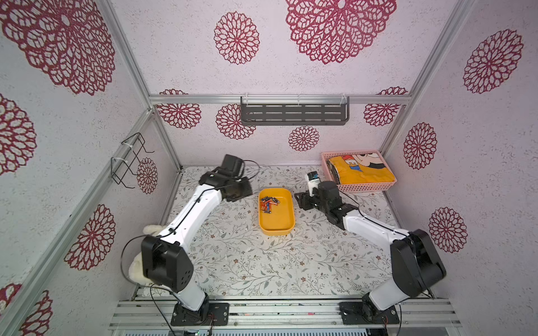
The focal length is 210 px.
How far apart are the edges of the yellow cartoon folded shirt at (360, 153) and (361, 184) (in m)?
0.220
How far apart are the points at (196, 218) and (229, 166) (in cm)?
21.1
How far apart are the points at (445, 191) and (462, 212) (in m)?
0.101
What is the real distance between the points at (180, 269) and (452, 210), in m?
0.932
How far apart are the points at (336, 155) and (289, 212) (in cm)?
47.2
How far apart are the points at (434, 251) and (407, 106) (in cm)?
76.4
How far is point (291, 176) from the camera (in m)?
1.195
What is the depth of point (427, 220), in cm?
89.4
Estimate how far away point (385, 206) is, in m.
1.066
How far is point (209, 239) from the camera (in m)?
0.950
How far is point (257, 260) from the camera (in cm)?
88.6
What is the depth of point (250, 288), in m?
0.818
